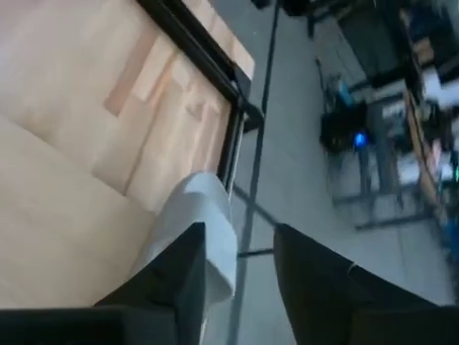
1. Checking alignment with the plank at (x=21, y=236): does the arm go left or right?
left
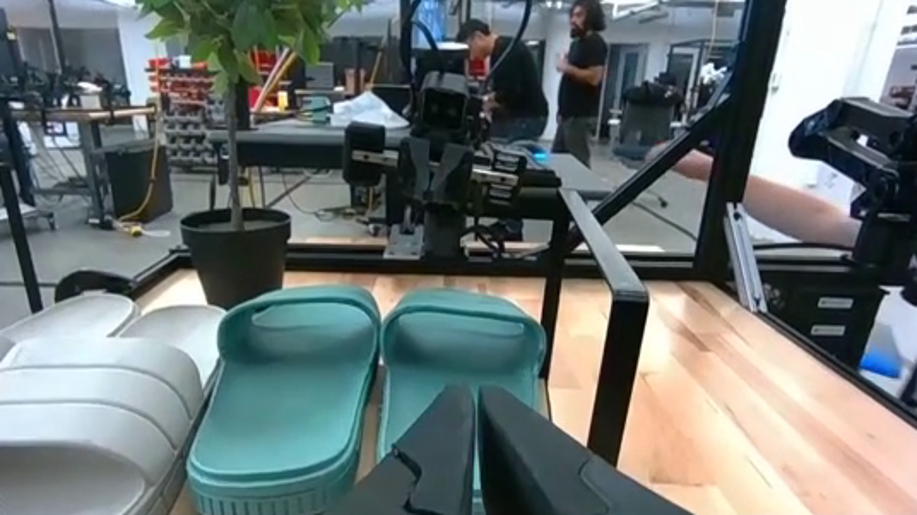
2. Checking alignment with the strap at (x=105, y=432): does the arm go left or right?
left
